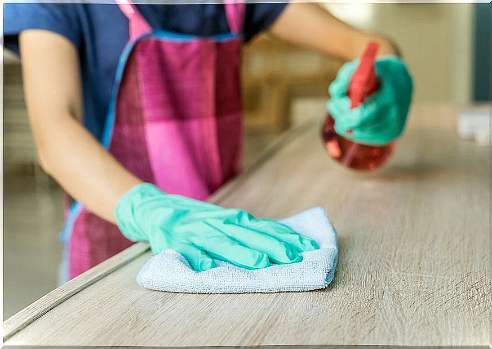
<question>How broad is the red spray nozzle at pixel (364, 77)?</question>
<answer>Around 1.3 inches, I'd say.</answer>
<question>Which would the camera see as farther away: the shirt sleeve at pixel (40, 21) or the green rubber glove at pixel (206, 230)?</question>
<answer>The shirt sleeve is the more distant one.</answer>
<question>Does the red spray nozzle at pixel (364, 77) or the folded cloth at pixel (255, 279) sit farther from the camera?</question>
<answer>Probably the red spray nozzle.</answer>
